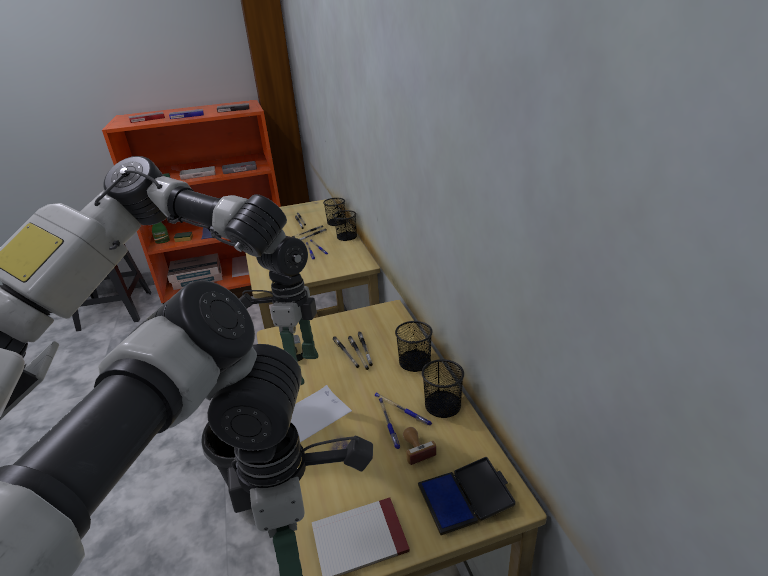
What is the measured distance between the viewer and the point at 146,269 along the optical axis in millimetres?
3265

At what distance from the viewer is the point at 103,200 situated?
89.4 cm

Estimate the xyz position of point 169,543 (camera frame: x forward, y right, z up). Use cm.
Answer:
(166.7, -73.6, -87.6)

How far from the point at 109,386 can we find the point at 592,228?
0.546 meters

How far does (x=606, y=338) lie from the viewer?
0.626 meters

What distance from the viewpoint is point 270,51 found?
2742mm

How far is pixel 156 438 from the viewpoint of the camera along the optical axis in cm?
209.2

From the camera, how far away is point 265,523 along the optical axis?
1.534 feet

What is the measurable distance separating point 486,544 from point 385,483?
0.211 meters

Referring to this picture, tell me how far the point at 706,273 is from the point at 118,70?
122.26 inches

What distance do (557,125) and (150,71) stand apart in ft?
9.235

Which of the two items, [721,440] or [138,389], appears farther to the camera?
[721,440]

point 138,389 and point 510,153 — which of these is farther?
point 510,153

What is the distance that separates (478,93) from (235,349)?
62.4 centimetres

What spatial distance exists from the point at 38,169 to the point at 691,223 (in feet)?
10.943

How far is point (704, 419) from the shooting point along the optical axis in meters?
0.503

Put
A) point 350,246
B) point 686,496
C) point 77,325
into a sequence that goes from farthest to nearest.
point 77,325
point 350,246
point 686,496

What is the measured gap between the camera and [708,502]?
0.521m

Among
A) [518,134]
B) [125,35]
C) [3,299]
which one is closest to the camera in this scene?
[518,134]

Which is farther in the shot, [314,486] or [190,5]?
[190,5]

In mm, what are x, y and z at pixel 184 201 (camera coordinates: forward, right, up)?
(885, -363, 158)

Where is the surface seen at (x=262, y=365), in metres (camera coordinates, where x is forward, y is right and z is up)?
(0.440, -0.110, -0.070)

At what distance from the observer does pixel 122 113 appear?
2.807 meters
